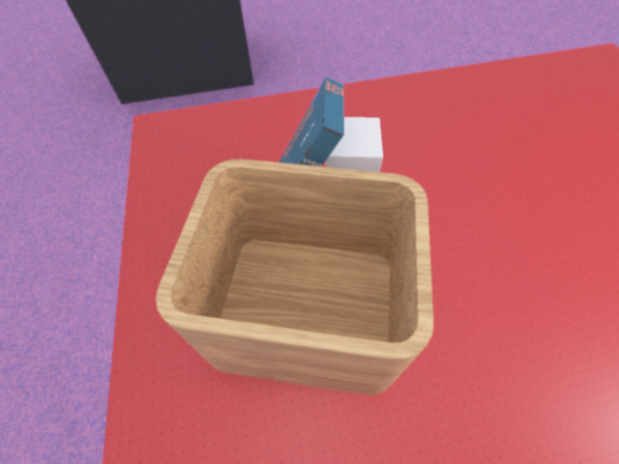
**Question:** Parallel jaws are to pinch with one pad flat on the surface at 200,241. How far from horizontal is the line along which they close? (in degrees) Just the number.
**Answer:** 0

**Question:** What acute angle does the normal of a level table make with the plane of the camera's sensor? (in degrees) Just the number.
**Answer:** 56

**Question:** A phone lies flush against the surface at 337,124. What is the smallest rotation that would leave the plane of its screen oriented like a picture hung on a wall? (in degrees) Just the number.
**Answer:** 64

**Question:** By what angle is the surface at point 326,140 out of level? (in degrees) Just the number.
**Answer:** 90

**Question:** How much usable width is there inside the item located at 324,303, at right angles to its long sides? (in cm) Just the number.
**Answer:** 12.2

